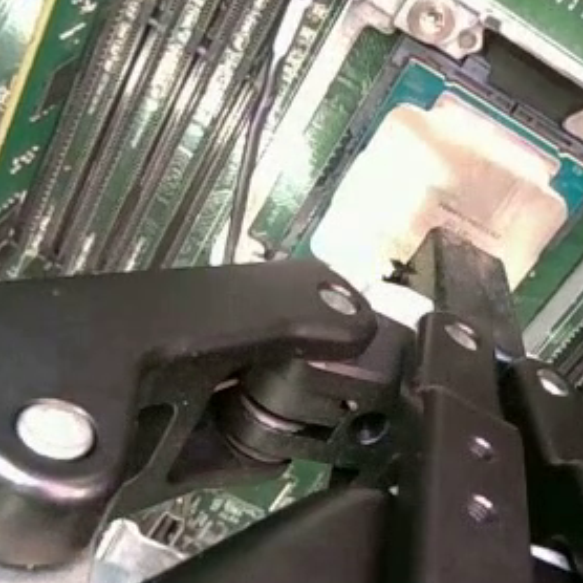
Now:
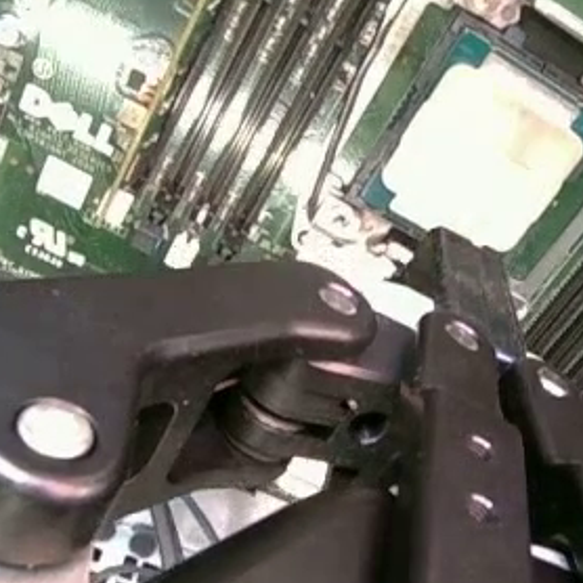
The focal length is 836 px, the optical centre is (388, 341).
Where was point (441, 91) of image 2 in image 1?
[382, 138]
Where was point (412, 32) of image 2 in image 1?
[343, 63]
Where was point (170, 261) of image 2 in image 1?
hidden
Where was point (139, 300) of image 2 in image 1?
on the gripper
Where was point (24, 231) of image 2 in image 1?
out of view
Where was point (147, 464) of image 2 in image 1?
on the gripper
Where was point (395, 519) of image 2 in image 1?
on the gripper
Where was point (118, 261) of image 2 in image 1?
out of view
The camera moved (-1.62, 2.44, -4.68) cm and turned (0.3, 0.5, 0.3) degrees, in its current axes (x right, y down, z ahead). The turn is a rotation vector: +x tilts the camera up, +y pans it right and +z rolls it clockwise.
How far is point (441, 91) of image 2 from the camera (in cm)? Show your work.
Same point in image 1: (382, 138)
Lens distortion: small
With the camera's turn undone = (382, 138) rotated by (-0.3, -0.5, -0.3) degrees = (374, 143)
Shift in x = 374 − 441 = -67 px
Pixels from centre = 374 − 388 = -14 px
Depth = (focal length × move right − pixels from centre × move ahead) / shift = (836 × (-1.62) − (-14) × (-4.68)) / (-67) = (-1354.32 − 65.52) / (-67) = -1419.84 / (-67) = 21.2 cm
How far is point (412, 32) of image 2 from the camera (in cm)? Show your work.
Same point in image 1: (343, 63)
Lens distortion: small
With the camera's turn undone = (343, 63) rotated by (-0.3, -0.5, -0.3) degrees = (334, 68)
Shift in x = 334 − 412 = -78 px
Pixels from centre = 334 − 388 = -54 px
Depth = (focal length × move right − pixels from centre × move ahead) / shift = (836 × (-1.62) − (-54) × (-4.68)) / (-78) = (-1354.32 − 252.72) / (-78) = -1607.04 / (-78) = 20.6 cm
